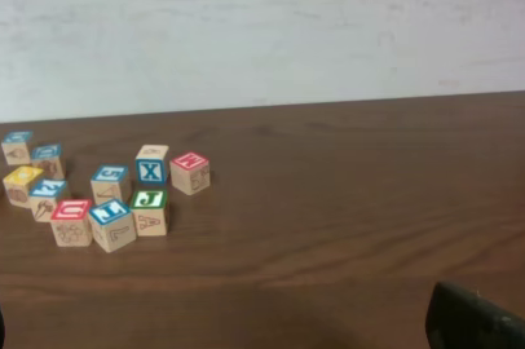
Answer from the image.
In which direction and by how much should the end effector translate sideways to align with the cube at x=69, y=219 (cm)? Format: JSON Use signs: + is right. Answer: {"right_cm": -12}
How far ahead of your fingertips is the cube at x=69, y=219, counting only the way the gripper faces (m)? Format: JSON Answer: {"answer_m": 0.24}
